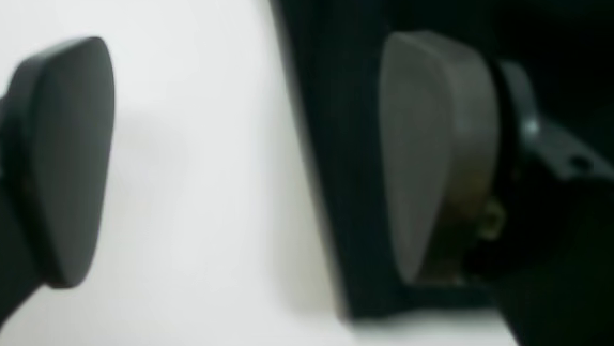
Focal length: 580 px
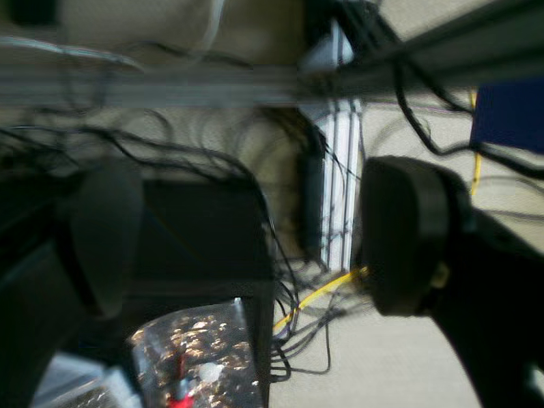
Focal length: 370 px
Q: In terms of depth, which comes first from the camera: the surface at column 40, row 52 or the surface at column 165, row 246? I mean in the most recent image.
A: surface at column 165, row 246
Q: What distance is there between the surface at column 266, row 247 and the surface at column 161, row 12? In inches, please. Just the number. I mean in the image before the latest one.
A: 3.9
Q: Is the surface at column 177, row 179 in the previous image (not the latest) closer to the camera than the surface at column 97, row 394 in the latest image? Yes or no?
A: yes
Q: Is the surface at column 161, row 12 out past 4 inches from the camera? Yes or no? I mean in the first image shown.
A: yes
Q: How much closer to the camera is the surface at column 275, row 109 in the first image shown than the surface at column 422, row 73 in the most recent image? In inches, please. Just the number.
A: 5.7
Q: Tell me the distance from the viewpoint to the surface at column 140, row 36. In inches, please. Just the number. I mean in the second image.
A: 24.4
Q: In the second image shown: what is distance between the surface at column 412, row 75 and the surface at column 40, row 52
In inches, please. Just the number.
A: 23.7
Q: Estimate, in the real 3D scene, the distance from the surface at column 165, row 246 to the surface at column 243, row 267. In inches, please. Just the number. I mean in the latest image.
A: 3.3
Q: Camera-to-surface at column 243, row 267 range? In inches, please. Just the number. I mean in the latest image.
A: 13.3
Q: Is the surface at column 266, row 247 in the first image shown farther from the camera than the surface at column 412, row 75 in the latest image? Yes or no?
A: no
